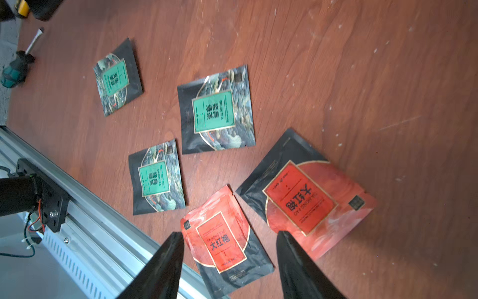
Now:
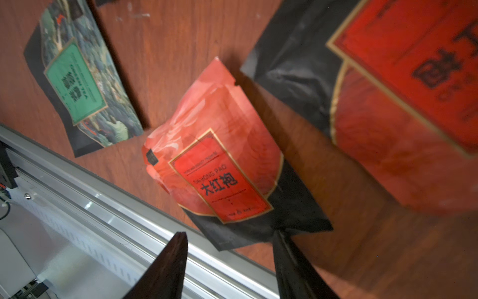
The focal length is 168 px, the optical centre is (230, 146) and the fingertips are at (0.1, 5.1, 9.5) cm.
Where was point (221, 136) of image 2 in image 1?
[224, 215]
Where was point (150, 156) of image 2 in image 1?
[186, 224]
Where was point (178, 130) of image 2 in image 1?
[205, 211]
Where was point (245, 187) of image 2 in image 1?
[233, 243]
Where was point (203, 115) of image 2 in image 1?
[218, 205]
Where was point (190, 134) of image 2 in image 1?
[210, 213]
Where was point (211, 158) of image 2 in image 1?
[218, 226]
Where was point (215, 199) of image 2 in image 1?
[216, 252]
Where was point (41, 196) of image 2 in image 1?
[78, 242]
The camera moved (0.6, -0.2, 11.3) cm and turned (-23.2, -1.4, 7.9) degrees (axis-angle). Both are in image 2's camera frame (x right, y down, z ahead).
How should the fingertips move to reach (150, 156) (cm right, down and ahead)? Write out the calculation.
Match in image 1: (186, 224)
Lens distortion: small
With the camera's turn undone = (186, 224) rotated by (23.2, 1.4, -7.9) degrees = (200, 155)
Parallax in x = 200 - 150 = 50 px
Pixels from centre = 200 - 230 = -30 px
Depth = (focal length * move right - pixels from centre * move ahead) / parallax = (168 * 0.6 - (-30) * 11.3) / 50 = (100.8 - (-339)) / 50 = 439.8 / 50 = 8.8 cm
Right of the camera = (x - centre x) * depth / focal length = (150 - 230) * 8.8 / 168 = -4.2 cm
Down from the camera = (y - centre y) * depth / focal length = (156 - 146) * 8.8 / 168 = 0.5 cm
From the fingertips = (right, down, depth) - fingertips = (-4.2, 0.5, 8.8) - (0.1, 5.1, 9.5) = (-4.3, -4.6, -0.7) cm
Between the fingers? no
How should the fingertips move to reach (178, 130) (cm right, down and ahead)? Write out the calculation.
Match in image 1: (205, 211)
Lens distortion: small
With the camera's turn undone = (205, 211) rotated by (23.2, 1.4, -7.9) degrees = (215, 142)
Parallax in x = 215 - 178 = 37 px
Pixels from centre = 215 - 230 = -15 px
Depth = (focal length * move right - pixels from centre * move ahead) / parallax = (168 * 0.6 - (-15) * 11.3) / 37 = (100.8 - (-169.5)) / 37 = 270.3 / 37 = 7.3 cm
Right of the camera = (x - centre x) * depth / focal length = (178 - 230) * 7.3 / 168 = -2.3 cm
Down from the camera = (y - centre y) * depth / focal length = (130 - 146) * 7.3 / 168 = -0.7 cm
From the fingertips = (right, down, depth) - fingertips = (-2.3, -0.7, 7.3) - (0.1, 5.1, 9.5) = (-2.4, -5.8, -2.2) cm
Between the fingers? no
